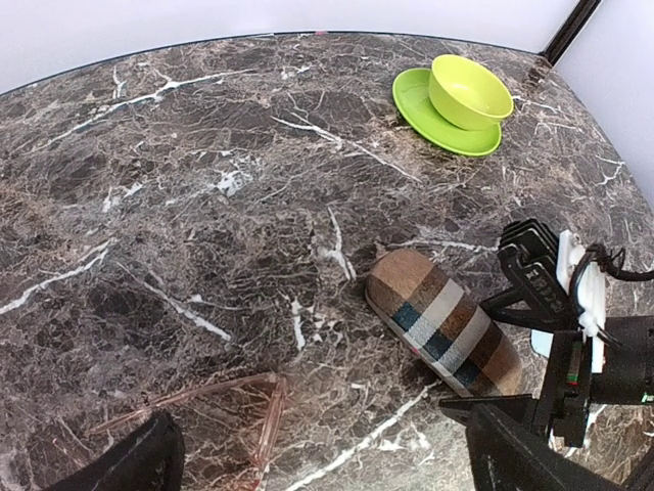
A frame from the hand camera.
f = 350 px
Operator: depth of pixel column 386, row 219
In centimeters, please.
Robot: Around 32.3 cm.
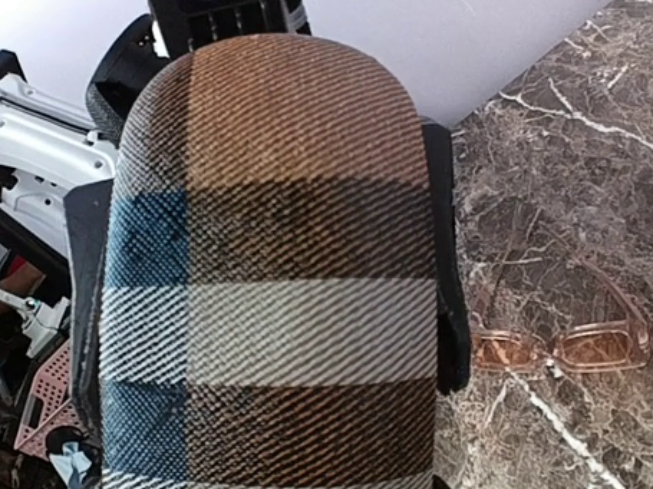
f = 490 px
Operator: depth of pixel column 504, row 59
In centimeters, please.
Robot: Around 60.0 cm.
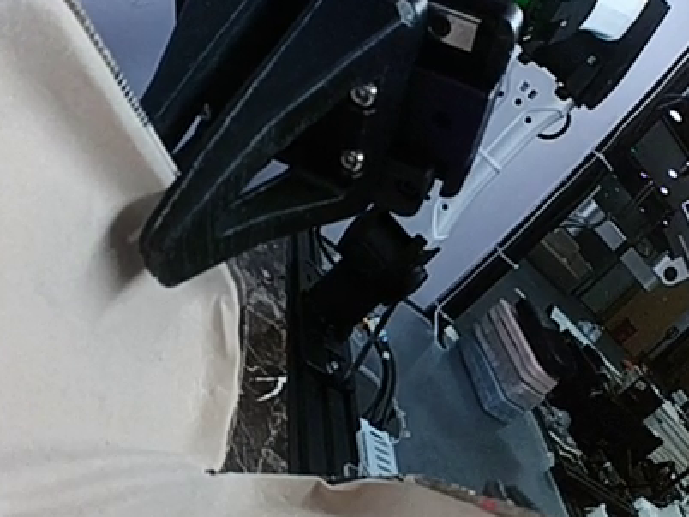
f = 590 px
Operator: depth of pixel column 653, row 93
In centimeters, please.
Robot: Around 74.2 cm.
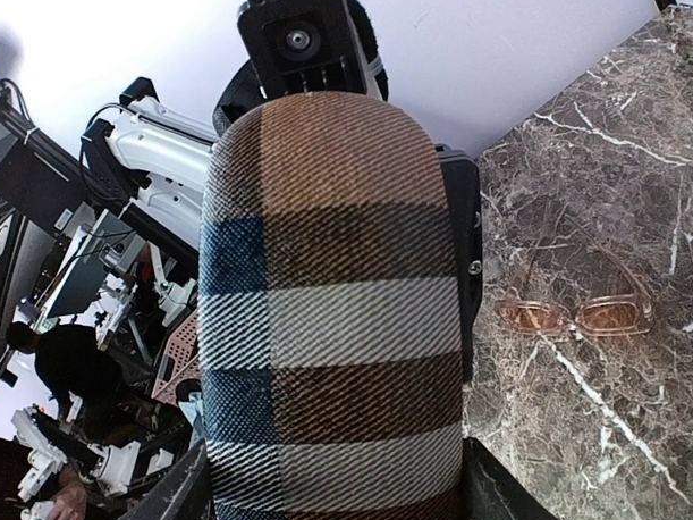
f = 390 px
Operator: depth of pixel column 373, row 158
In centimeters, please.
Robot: Around 8.6 cm.
